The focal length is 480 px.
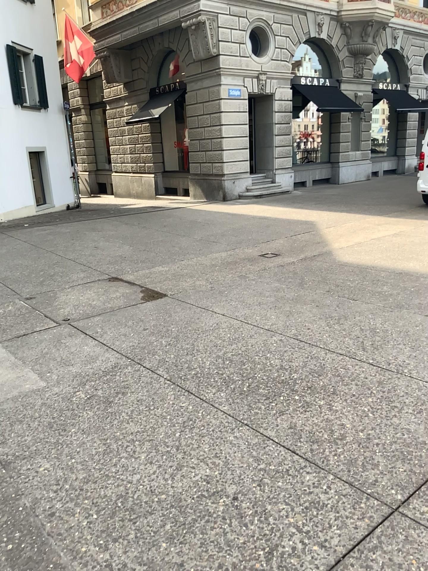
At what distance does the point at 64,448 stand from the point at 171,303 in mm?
2410

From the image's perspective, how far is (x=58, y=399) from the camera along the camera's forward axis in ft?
9.79

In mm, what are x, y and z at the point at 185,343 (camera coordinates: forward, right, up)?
(3752, -222, -507)

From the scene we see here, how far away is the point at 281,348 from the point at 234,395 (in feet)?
2.50

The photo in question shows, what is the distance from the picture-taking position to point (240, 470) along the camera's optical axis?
2225 mm

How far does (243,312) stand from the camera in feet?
14.3

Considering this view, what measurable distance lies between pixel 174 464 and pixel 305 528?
2.32 ft

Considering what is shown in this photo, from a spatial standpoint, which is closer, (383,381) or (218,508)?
(218,508)

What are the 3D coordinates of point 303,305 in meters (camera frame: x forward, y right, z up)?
(4.41, 0.84, -0.24)

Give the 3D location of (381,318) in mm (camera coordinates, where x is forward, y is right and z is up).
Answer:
(3979, 1408, -333)

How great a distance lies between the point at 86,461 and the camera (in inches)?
92.7

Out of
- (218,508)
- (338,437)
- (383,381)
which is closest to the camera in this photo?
(218,508)

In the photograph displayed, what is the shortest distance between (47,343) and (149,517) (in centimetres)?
228

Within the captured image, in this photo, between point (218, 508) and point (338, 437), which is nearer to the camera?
point (218, 508)

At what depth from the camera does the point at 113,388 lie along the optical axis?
3.09m

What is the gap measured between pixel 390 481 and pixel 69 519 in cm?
139

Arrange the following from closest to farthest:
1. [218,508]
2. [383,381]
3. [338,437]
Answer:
[218,508] < [338,437] < [383,381]

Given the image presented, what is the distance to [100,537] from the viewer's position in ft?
6.21

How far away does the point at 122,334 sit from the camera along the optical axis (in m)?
4.01

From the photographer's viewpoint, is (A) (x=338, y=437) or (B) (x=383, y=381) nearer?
(A) (x=338, y=437)

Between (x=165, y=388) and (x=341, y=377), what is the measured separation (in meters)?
1.13

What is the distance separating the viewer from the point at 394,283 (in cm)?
489

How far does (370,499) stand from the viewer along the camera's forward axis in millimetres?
1987
